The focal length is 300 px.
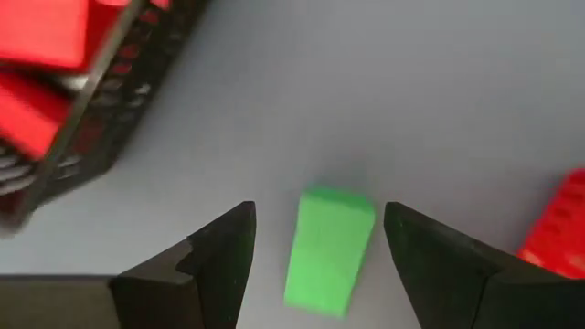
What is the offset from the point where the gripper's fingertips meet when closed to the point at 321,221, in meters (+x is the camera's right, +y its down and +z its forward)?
(0.000, 0.002, 0.008)

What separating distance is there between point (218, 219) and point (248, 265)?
0.058 feet

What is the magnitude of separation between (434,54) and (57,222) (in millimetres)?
215

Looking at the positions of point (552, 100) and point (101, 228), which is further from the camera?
point (101, 228)

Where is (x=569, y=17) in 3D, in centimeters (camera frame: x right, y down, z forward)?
(11.4, -6.2, 12.2)

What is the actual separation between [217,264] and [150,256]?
0.11 meters

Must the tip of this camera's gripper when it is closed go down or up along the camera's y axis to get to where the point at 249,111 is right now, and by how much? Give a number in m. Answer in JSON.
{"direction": "up", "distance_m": 0.046}

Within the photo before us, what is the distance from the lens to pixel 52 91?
142mm

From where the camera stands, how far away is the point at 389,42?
0.13 meters

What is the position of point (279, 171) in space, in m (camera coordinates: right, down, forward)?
(-0.008, 0.002, 0.145)

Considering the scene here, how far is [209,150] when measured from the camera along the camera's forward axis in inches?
5.86

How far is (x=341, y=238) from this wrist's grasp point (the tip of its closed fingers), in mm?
16

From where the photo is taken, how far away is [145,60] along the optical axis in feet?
0.40

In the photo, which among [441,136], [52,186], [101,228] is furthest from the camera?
[101,228]

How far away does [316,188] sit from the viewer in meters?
0.14

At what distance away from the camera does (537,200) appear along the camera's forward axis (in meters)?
0.13

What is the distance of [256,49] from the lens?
0.14 metres

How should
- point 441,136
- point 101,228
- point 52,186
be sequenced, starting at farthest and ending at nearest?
point 101,228 → point 441,136 → point 52,186

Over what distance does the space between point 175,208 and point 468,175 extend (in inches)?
5.64

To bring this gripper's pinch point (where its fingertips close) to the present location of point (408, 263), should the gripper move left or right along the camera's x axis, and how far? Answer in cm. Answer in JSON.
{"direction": "right", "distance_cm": 2.4}

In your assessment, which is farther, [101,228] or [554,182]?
[101,228]

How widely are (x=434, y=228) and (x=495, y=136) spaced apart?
0.250 ft

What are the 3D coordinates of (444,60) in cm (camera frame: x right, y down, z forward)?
(6.6, -4.7, 13.0)

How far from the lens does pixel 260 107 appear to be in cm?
14.3

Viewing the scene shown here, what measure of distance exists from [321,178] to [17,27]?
141 millimetres

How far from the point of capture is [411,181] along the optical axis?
0.448 feet
